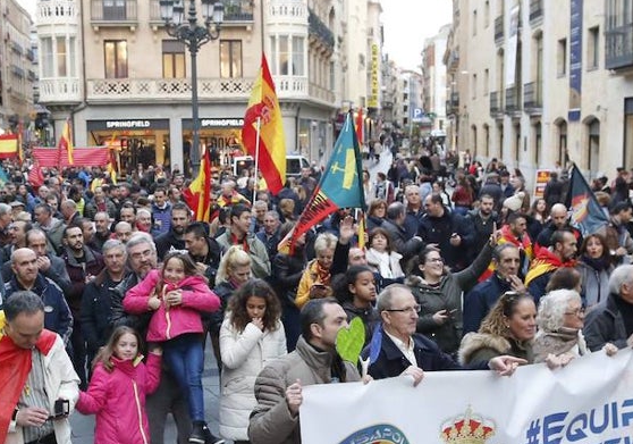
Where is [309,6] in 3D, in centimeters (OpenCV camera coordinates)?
(-38, -1045, 4874)

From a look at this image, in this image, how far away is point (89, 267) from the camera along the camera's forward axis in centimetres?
935

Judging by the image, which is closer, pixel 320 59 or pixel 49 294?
pixel 49 294

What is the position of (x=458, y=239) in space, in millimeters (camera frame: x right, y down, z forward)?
(1721, 216, 11848)

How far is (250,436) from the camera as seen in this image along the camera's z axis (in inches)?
166

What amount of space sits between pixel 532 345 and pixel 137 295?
8.81ft

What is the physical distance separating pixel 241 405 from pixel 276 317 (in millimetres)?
602

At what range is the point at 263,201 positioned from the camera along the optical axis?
43.4 feet

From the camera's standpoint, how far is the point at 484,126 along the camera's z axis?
48.7 metres

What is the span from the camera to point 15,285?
7.33m

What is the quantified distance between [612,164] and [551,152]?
7610 millimetres

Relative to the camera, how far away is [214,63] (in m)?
46.5

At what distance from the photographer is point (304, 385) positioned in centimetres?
418

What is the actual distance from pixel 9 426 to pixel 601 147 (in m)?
25.8

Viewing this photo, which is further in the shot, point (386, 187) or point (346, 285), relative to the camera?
point (386, 187)

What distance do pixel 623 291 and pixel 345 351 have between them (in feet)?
7.35

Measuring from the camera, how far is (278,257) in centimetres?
928

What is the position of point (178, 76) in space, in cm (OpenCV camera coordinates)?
(-639, -665, 4572)

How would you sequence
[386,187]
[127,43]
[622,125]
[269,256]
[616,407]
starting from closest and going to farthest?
1. [616,407]
2. [269,256]
3. [386,187]
4. [622,125]
5. [127,43]

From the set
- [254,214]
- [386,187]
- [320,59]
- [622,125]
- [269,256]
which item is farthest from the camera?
[320,59]

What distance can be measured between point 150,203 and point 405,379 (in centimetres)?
1150

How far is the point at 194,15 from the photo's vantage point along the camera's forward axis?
2202 centimetres

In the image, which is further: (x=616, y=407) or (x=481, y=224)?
(x=481, y=224)
